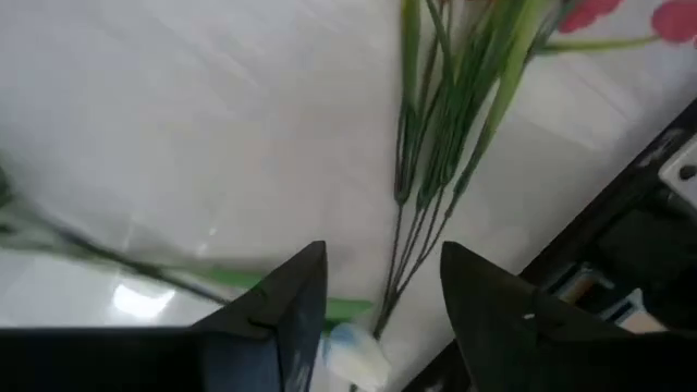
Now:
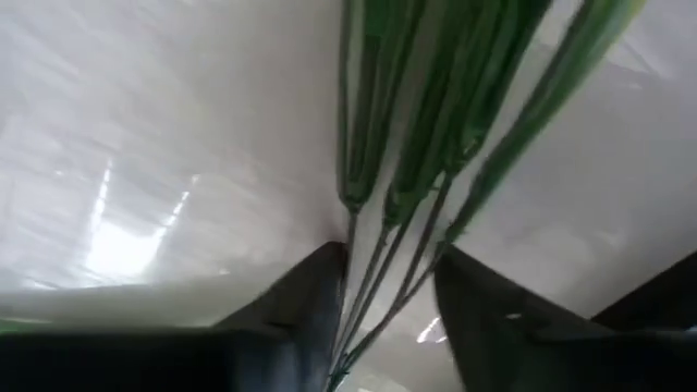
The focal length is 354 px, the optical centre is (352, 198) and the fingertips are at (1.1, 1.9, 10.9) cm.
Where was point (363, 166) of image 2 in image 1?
[404, 186]
